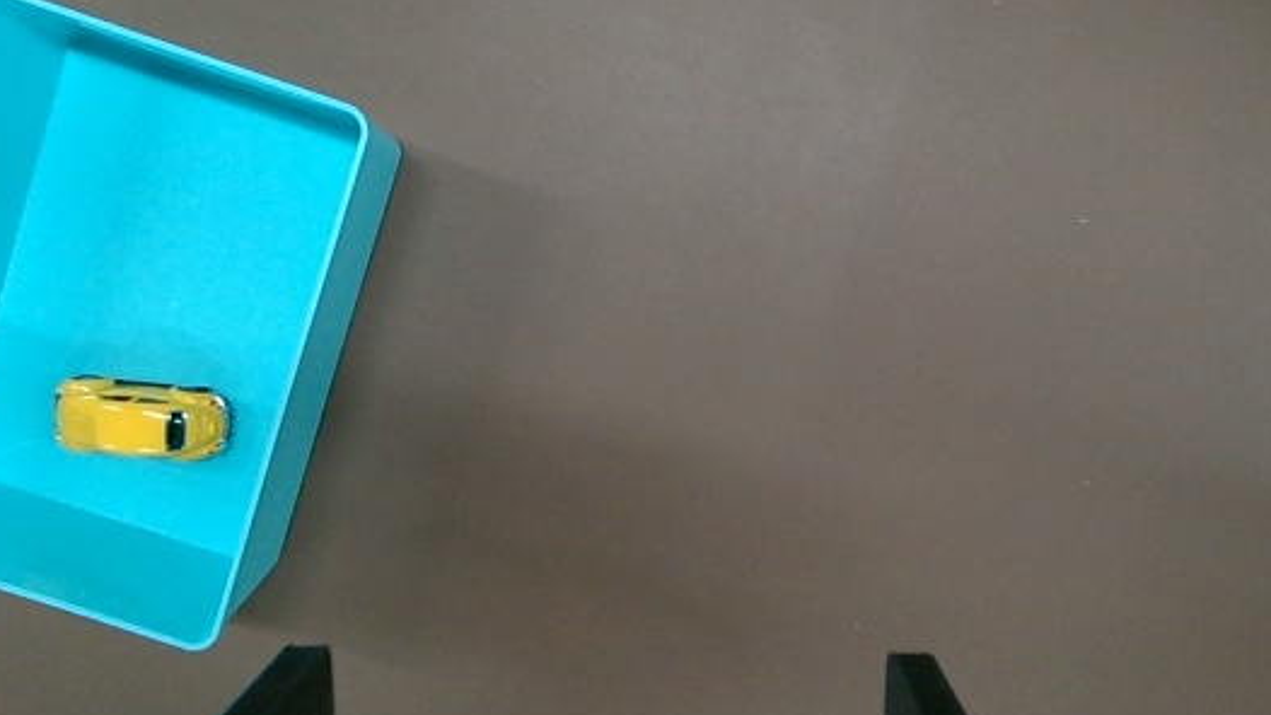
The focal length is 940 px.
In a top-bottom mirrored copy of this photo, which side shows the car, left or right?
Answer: left
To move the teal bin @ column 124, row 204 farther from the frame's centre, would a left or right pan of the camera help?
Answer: right
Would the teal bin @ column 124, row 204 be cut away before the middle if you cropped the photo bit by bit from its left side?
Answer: yes
